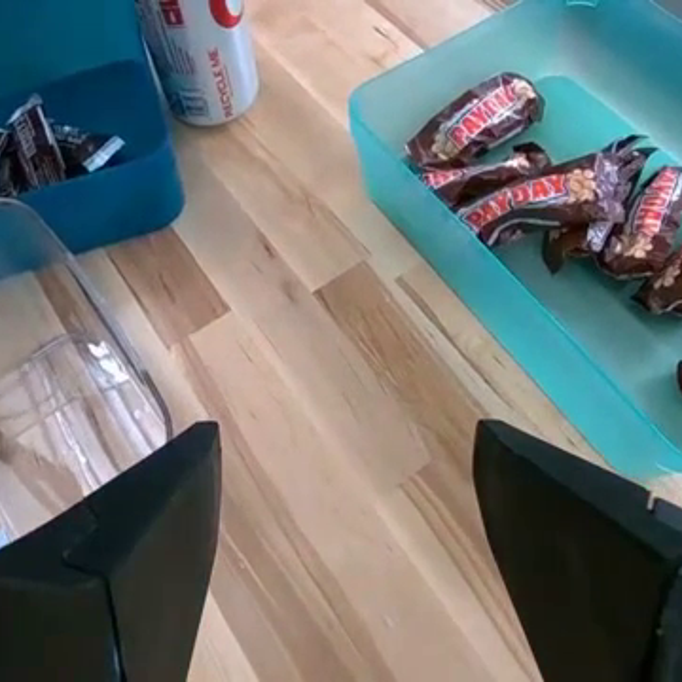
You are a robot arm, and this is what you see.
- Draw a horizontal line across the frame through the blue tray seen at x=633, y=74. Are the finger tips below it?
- yes
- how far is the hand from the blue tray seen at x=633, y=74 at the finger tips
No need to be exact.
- 38cm
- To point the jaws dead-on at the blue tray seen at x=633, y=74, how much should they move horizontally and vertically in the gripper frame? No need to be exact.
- right by 19cm, then up by 8cm
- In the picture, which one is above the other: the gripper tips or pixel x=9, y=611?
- the gripper tips
